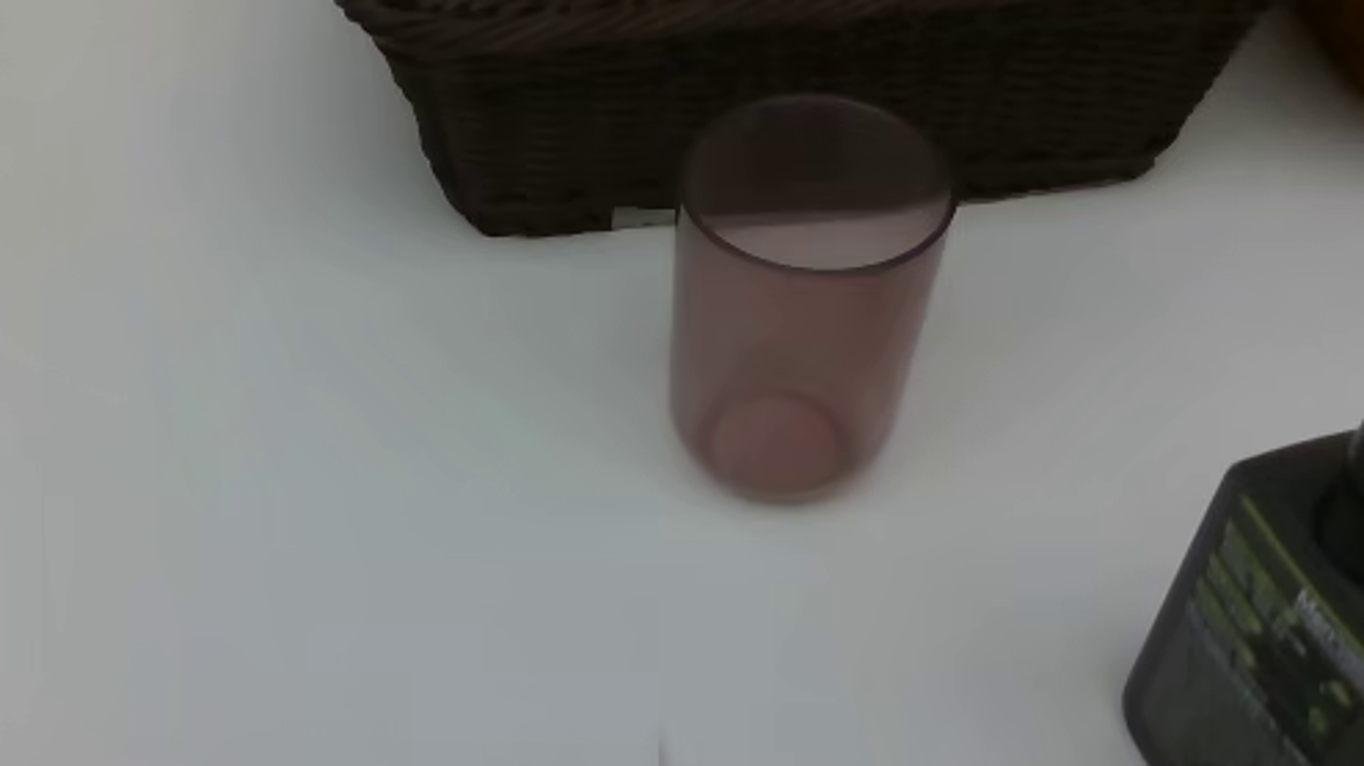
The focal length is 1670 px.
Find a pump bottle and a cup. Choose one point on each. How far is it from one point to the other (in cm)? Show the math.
Pump bottle: at (1263, 673), depth ≈ 36.4 cm
Cup: at (806, 296), depth ≈ 39.8 cm
Difference in the image plane ≈ 12.4 cm
Depth difference = 39.8 - 36.4 = 3.4 cm
Straight-line distance = sqrt(difference in the image plane^2 + depth difference^2) = sqrt(12.4^2 + 3.4^2) = 12.9 cm
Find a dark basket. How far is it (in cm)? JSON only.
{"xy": [814, 39], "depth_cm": 48.8}
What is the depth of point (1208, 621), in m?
0.38
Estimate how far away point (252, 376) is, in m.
0.52
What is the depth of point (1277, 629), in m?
0.36
